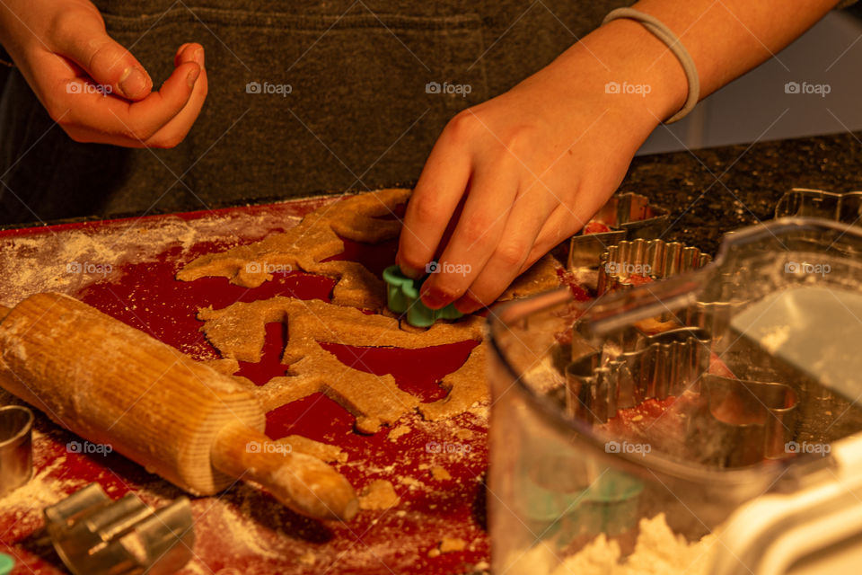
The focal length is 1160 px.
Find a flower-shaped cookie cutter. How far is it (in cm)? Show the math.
Pixel: (646, 262)
Endpoints: (599, 269), (711, 256)
Size in pixels = √((711 − 599)² + (269 − 256)²) = 113 px
Real size ≈ 8.2 cm
Depth = focal length × real size ÷ size in pixels = 1160 × 8.2 ÷ 113 = 84.2 cm
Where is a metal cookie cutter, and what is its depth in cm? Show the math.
Pixel: (636, 372)
Endpoints: (567, 399), (709, 343)
Size in pixels = √((709 − 567)² + (399 − 343)²) = 153 px
Real size ≈ 9.2 cm
Depth = focal length × real size ÷ size in pixels = 1160 × 9.2 ÷ 153 = 69.8 cm
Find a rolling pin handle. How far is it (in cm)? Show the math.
Pixel: (284, 473)
Endpoints: (215, 437), (357, 509)
Size in pixels = √((357 − 215)² + (509 − 437)²) = 159 px
Real size ≈ 8.2 cm
Depth = focal length × real size ÷ size in pixels = 1160 × 8.2 ÷ 159 = 59.8 cm
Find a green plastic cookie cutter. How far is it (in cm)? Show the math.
Pixel: (412, 301)
Endpoints: (383, 278), (455, 319)
Size in pixels = √((455 − 383)² + (319 − 278)²) = 83 px
Real size ≈ 5.6 cm
Depth = focal length × real size ÷ size in pixels = 1160 × 5.6 ÷ 83 = 78.3 cm
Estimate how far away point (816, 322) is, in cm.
68.5
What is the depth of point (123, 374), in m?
0.645
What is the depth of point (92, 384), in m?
0.647
